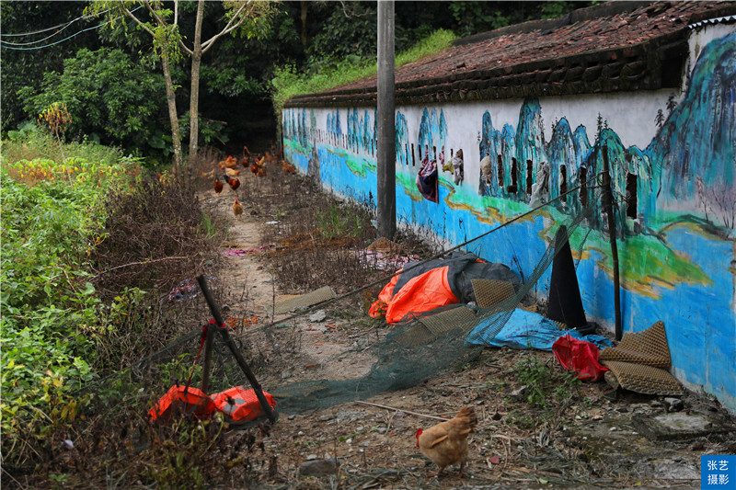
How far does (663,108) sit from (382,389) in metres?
2.86

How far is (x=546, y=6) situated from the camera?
2616 cm

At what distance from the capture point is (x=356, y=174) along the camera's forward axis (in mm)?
15188

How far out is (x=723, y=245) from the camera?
4379 millimetres

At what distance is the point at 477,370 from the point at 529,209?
2164mm

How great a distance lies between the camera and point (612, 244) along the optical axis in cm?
555

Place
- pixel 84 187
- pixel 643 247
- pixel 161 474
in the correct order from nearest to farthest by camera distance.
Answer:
1. pixel 161 474
2. pixel 643 247
3. pixel 84 187

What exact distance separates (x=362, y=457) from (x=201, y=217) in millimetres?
8029

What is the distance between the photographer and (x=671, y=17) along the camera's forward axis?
21.7 feet

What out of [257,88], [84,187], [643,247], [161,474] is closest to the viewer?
[161,474]

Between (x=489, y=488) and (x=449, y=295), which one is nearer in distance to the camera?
(x=489, y=488)

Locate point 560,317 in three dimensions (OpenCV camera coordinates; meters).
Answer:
(1.63, 0.61, 6.02)

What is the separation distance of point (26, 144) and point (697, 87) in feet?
55.1

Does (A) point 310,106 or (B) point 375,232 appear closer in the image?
(B) point 375,232

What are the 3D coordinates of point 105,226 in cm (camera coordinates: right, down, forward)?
(-294, -21, 796)

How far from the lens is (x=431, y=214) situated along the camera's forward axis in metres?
10.2

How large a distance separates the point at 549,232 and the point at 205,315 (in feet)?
11.0

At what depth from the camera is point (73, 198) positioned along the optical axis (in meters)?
8.49

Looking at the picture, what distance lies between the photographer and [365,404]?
17.1 ft

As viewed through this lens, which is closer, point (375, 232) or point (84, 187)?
point (84, 187)

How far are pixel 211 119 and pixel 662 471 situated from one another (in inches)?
1130

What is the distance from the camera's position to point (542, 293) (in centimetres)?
696

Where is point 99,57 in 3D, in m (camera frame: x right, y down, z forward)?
(-9.61, -6.72, 25.52)
